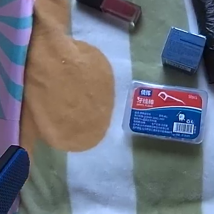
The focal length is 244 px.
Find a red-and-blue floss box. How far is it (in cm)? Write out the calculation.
Location: (166, 111)
Edges: (162, 139), (168, 86)
Apparent size = sqrt((168 - 162)**2 + (139 - 86)**2) = 53 px
Physical size ~ 5.0 cm
Distance = focal length * physical size / apparent size = 244 * 5.0 / 53 = 23.0 cm
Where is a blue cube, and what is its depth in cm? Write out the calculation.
Location: (182, 49)
Edges: (177, 69), (189, 32)
Apparent size = sqrt((189 - 177)**2 + (69 - 32)**2) = 39 px
Physical size ~ 3.9 cm
Distance = focal length * physical size / apparent size = 244 * 3.9 / 39 = 24.4 cm
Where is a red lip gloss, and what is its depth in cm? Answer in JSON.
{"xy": [108, 6], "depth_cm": 25.5}
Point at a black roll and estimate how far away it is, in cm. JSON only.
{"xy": [210, 21], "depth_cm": 24.4}
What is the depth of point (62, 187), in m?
0.24
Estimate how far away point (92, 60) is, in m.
0.27
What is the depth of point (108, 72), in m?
0.27
